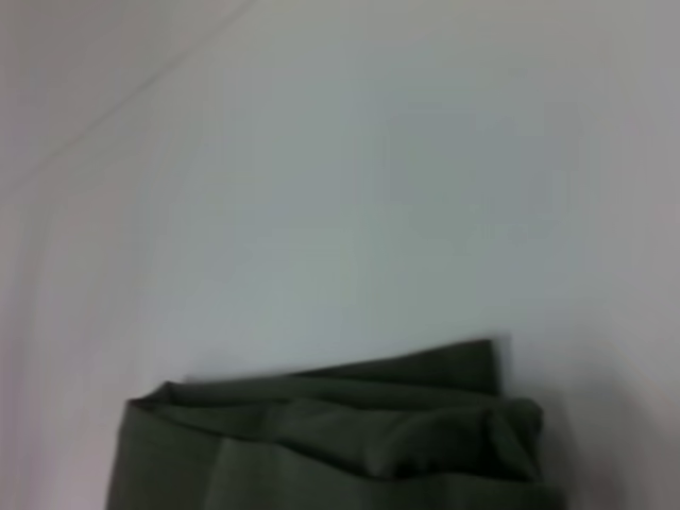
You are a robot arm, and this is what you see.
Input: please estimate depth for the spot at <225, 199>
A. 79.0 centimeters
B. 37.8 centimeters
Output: B
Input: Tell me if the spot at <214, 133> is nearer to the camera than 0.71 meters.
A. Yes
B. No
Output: A
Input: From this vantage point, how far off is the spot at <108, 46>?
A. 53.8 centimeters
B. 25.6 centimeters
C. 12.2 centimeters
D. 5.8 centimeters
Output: A
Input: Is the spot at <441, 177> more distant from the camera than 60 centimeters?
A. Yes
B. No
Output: B
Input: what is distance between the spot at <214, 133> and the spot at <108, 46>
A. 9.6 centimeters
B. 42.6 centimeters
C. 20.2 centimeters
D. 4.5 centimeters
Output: C
